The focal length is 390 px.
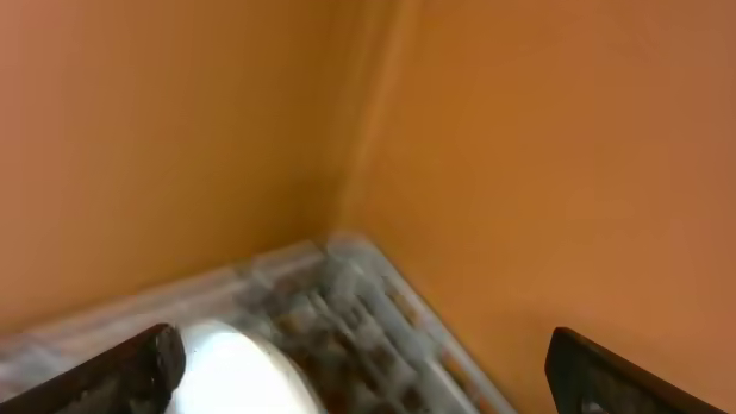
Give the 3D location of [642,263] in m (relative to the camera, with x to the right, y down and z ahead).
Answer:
(0.177, 0.036, 0.249)

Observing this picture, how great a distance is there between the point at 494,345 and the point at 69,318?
0.388 m

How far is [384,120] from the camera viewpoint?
413 millimetres

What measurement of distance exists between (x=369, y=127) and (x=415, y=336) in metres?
0.238

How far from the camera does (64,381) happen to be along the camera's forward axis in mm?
63

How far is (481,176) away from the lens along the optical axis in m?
0.333

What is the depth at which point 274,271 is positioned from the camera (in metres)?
0.421

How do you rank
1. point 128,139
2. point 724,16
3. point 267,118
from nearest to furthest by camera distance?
point 724,16
point 128,139
point 267,118

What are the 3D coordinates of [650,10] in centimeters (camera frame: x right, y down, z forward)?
(15.9, -11.1, 21.6)

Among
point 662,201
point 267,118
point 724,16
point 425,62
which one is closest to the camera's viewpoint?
point 724,16

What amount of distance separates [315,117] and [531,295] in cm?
27.1

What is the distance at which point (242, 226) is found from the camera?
0.444 meters

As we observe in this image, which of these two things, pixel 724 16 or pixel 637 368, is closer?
pixel 637 368

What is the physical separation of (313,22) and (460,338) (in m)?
0.338

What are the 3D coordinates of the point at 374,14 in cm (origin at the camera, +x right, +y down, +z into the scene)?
(0.6, -18.3, 36.4)

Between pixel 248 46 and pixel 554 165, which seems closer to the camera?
pixel 554 165

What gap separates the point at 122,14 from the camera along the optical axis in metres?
0.249

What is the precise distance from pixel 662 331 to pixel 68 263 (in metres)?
0.458

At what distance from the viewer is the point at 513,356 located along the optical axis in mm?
351

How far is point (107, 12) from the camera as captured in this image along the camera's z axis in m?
0.244

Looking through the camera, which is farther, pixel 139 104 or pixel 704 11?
pixel 139 104

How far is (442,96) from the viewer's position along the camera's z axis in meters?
0.346

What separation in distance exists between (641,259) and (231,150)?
0.346 meters
